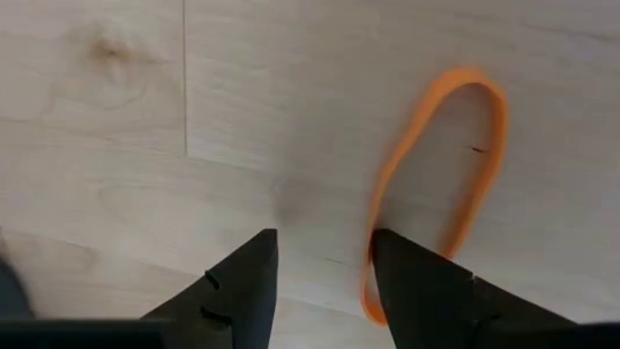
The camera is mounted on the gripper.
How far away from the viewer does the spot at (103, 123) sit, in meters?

0.091

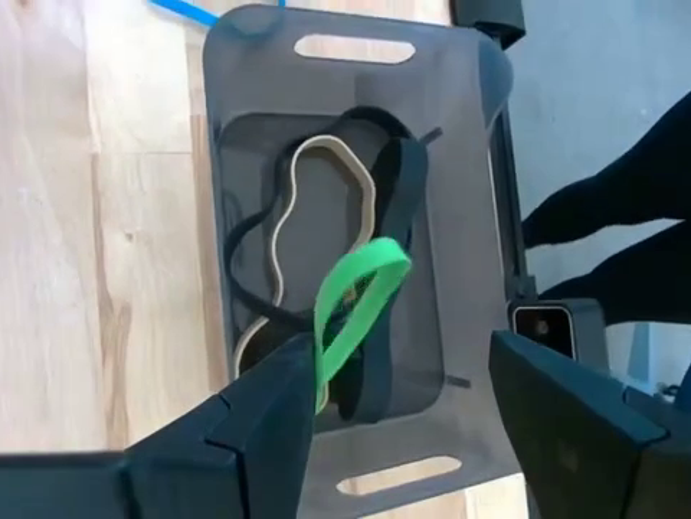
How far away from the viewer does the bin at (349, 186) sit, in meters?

0.259

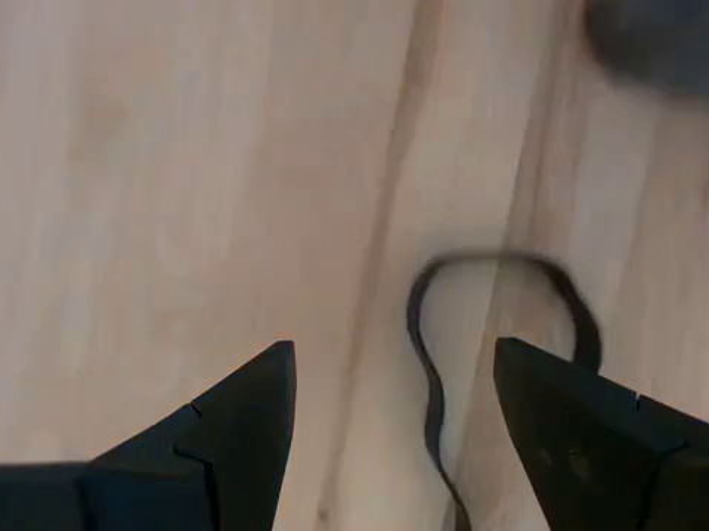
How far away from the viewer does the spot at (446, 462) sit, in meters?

0.180

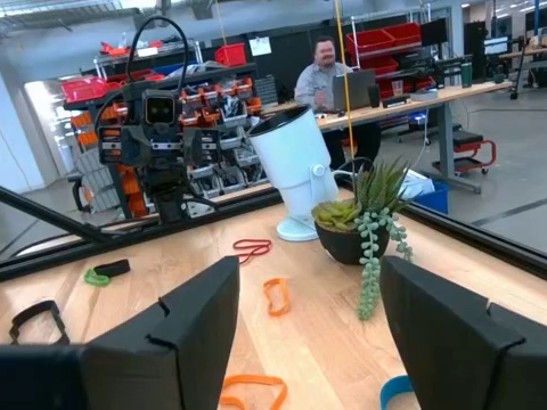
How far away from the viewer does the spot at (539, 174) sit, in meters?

2.858

